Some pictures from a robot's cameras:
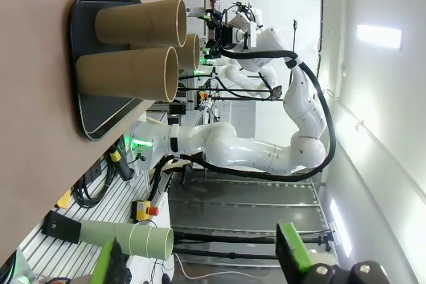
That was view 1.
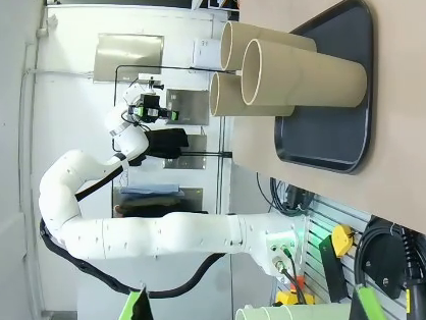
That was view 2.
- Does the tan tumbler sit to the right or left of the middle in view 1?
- Left.
